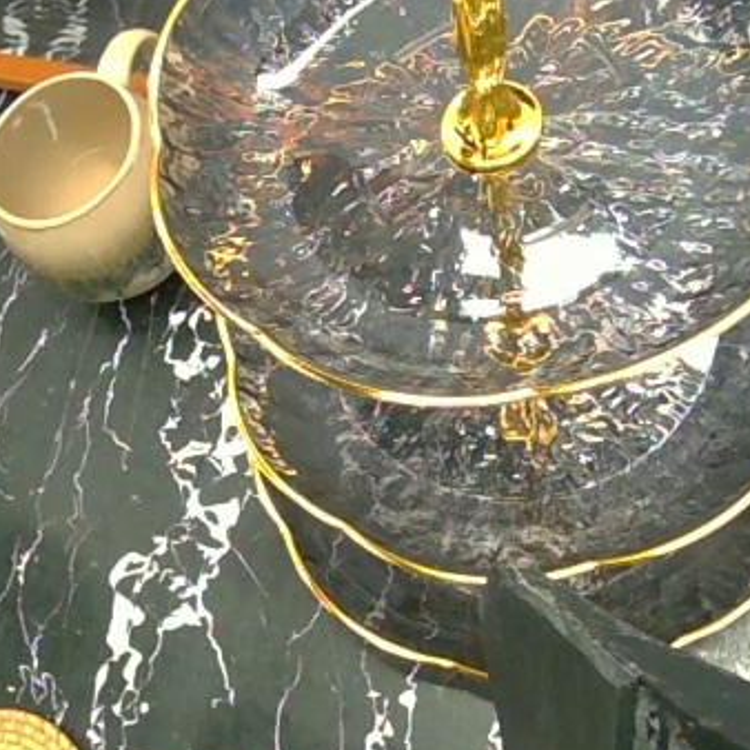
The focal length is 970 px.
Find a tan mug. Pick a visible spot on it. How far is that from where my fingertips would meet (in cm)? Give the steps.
Where the fingertips would meet: pixel (208, 584), depth ~ 14.9 cm
Tan mug: pixel (65, 169), depth ~ 48.3 cm
Forward = object depth - fingertip depth = 48.3 - 14.9 = 33.4 cm
Right of the fingertips ~ -9.0 cm
Down from the fingertips ~ -16.9 cm
Distance = sqrt(forward**2 + right**2 + down**2) = sqrt(33.4**2 + (-9.0)**2 + (-16.9)**2) = 38.5 cm
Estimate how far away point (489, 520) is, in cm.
29.0
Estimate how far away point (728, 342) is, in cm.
29.1
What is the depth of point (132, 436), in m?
0.492
